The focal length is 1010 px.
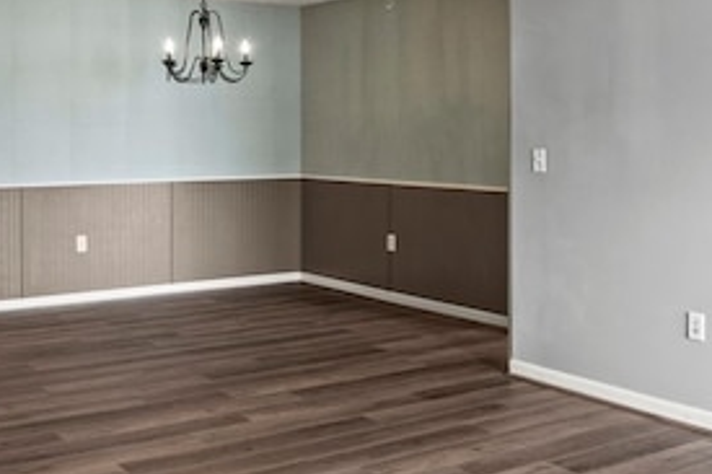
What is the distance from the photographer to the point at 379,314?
24.4ft

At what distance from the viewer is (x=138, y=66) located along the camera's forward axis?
798cm

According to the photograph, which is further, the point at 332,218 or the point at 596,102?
the point at 332,218

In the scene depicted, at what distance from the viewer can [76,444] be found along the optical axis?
4.38m

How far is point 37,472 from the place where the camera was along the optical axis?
13.2 feet

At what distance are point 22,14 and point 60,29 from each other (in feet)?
1.04

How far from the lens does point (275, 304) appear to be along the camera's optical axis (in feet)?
25.6

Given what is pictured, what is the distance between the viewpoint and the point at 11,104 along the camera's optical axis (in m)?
7.44

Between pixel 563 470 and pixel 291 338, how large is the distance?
277 centimetres

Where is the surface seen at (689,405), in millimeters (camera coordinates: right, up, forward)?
(1507, -749, 4801)

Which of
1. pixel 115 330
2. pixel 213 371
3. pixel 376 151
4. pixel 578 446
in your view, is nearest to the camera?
pixel 578 446

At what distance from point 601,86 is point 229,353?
2672 millimetres

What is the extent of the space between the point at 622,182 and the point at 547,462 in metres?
1.50

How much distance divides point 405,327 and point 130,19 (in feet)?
10.8

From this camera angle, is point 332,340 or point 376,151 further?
point 376,151

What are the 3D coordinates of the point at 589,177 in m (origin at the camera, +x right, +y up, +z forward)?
(1.17, 0.31, 5.19)

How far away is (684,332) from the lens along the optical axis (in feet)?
15.7

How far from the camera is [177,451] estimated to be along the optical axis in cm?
429

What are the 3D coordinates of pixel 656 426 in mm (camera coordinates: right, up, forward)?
(1347, -838, 4777)

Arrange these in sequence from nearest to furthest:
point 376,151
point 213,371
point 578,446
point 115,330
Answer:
point 578,446, point 213,371, point 115,330, point 376,151

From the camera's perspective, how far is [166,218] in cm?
820

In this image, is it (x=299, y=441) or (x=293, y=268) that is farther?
(x=293, y=268)

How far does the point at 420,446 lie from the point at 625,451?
841 millimetres
